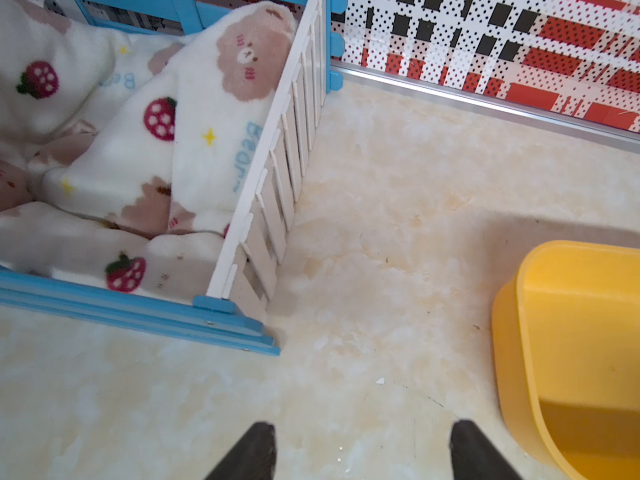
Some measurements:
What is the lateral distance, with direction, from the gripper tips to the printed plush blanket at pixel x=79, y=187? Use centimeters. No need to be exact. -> left 21 centimeters
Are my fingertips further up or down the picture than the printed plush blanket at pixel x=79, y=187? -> down
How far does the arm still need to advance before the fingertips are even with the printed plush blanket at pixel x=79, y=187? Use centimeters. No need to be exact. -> 17 centimeters
